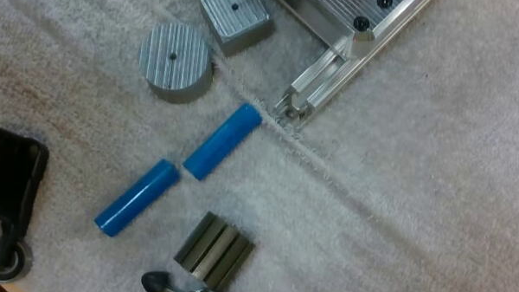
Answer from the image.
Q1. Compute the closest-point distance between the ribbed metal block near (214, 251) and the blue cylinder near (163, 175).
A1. about 3.9 cm

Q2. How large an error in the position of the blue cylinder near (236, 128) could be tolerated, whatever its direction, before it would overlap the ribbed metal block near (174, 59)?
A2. about 2.7 cm

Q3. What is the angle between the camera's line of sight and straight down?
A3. about 14 degrees

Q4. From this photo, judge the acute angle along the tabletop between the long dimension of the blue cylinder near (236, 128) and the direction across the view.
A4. about 46 degrees

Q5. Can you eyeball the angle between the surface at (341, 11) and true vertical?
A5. about 88 degrees

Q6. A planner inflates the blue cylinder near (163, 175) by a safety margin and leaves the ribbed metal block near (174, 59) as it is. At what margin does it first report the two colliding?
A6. about 4.3 cm

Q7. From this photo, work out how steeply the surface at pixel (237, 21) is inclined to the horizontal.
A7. about 2 degrees

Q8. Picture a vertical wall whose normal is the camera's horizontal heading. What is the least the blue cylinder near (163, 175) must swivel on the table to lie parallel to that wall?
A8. about 43 degrees

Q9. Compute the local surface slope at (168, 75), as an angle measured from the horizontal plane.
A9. about 1 degree

